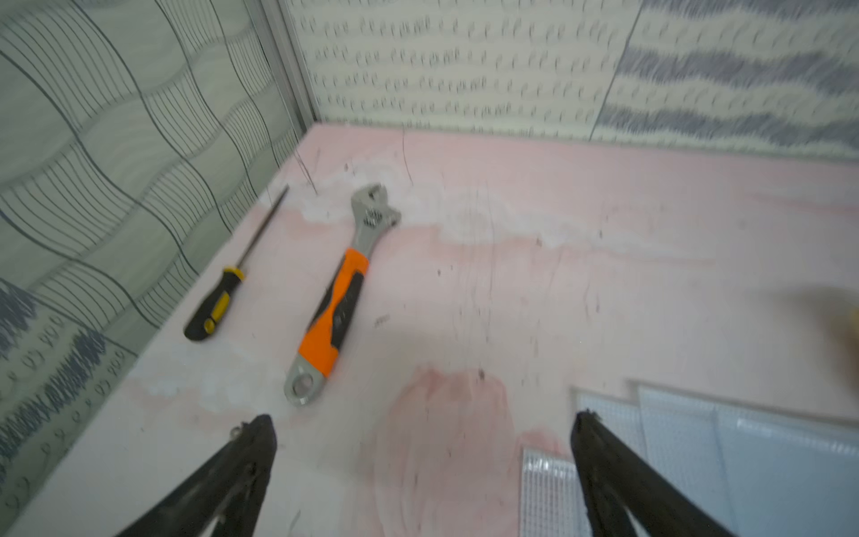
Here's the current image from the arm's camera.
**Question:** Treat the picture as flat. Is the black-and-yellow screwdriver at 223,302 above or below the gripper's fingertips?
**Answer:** above

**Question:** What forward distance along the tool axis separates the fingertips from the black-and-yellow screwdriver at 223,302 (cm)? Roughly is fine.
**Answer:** roughly 14 cm

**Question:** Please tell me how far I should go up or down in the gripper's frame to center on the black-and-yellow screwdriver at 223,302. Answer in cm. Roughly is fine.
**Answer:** 5 cm down

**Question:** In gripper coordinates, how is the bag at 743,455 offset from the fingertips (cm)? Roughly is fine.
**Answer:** 18 cm to the right, 8 cm down and 4 cm forward

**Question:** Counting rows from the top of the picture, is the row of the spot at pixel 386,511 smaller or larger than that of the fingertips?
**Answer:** larger

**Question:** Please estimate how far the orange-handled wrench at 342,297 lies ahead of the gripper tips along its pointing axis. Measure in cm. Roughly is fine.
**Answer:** roughly 13 cm

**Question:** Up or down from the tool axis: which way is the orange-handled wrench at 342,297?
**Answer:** down

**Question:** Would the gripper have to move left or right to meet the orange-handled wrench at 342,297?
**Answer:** left

